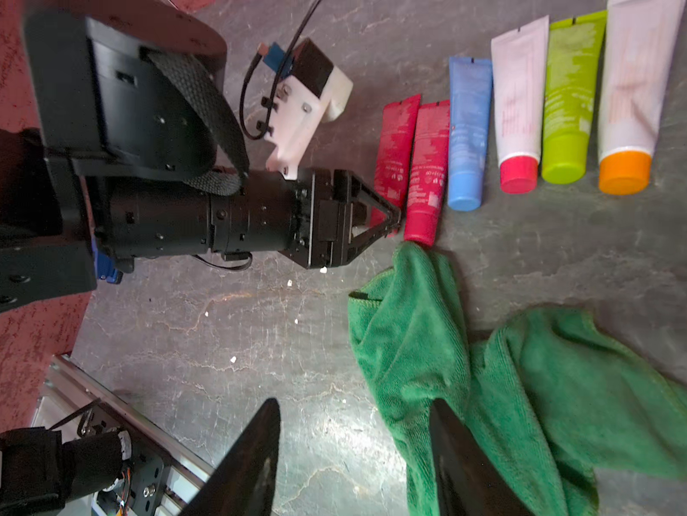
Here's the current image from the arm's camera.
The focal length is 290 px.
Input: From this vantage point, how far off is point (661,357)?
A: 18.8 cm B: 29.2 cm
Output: A
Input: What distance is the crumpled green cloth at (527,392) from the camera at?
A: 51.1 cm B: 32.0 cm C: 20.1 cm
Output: C
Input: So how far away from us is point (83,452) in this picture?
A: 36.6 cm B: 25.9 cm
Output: A
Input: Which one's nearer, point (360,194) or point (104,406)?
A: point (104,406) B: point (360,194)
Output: B
